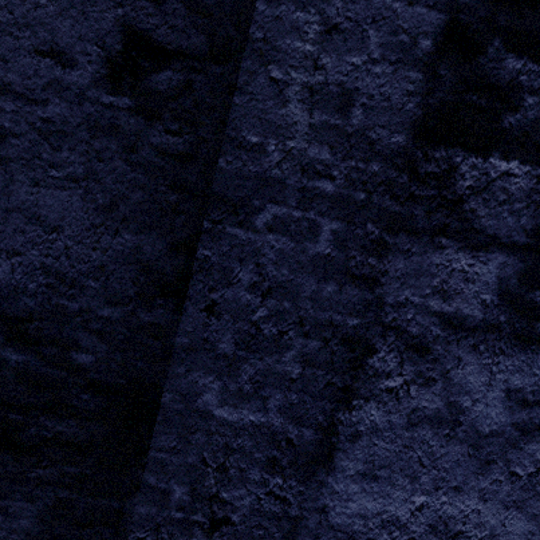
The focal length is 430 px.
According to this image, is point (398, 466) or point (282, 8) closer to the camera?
point (282, 8)

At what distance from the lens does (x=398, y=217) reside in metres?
1.06

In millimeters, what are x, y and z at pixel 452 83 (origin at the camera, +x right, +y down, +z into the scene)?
(436, -450, 1024)

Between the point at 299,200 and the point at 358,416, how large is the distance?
571 millimetres

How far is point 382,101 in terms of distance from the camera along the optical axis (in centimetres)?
102

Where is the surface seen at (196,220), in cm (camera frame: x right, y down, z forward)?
(-31, -21, 177)

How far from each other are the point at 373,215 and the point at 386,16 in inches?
18.4

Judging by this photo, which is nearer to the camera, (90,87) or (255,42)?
(255,42)

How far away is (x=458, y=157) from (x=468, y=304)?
367 mm

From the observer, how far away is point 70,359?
1827mm

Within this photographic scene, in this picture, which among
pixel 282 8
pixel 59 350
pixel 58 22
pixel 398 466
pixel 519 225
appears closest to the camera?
pixel 282 8

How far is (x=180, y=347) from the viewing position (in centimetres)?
108

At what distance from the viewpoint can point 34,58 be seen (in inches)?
62.7

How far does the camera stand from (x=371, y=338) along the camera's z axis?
1.11 meters

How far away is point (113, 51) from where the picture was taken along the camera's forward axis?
162 cm

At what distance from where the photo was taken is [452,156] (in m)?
1.05

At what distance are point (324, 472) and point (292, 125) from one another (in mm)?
883

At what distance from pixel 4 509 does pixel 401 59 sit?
235 cm

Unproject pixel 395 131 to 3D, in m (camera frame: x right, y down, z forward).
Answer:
(0.30, -0.34, 1.03)

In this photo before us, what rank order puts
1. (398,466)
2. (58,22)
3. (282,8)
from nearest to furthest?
(282,8) → (398,466) → (58,22)

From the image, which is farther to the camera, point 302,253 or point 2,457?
point 2,457

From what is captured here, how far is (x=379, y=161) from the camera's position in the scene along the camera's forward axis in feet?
3.42

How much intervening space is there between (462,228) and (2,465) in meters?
2.07
